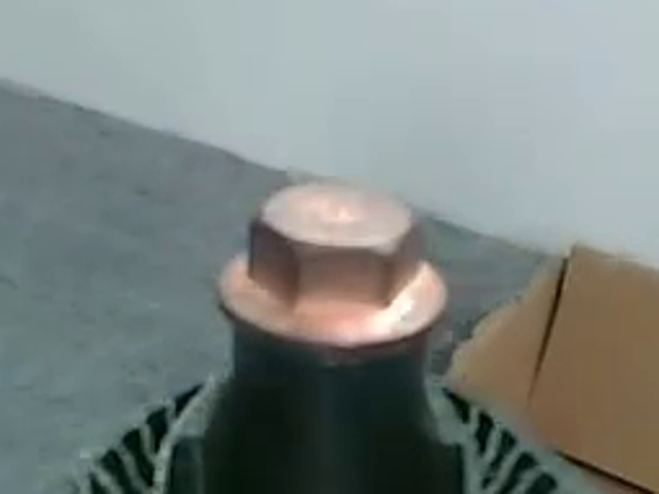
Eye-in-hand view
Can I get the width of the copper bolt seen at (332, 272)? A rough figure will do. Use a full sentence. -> The span of the copper bolt seen at (332, 272) from edge to edge is 2 cm.
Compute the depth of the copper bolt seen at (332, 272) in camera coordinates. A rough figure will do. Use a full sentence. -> Relative to the camera, the copper bolt seen at (332, 272) sits at a depth of 10 cm.
